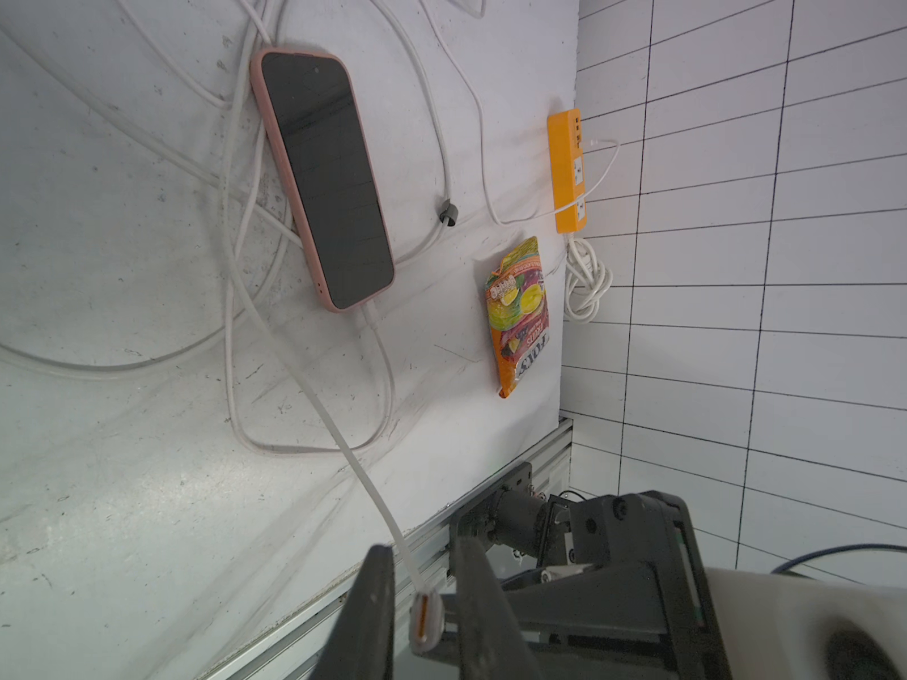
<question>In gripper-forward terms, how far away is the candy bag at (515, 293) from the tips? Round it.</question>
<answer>Roughly 0.36 m ahead of the tips.</answer>
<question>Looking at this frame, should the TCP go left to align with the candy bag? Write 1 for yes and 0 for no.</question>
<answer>0</answer>
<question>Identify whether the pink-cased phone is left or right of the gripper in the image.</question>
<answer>Easy: left.</answer>
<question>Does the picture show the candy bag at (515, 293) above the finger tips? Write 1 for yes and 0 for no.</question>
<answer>1.</answer>
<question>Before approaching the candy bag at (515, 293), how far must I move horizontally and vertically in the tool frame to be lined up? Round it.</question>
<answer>It's 0.13 m right and 0.07 m down.</answer>
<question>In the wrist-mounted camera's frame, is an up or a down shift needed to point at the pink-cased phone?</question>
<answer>Up, toward the pink-cased phone.</answer>
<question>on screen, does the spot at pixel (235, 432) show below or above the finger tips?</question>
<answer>In the picture, the spot at pixel (235, 432) is above the finger tips.</answer>
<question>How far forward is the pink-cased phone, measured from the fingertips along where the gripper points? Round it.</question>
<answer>Around 0.19 m forward.</answer>
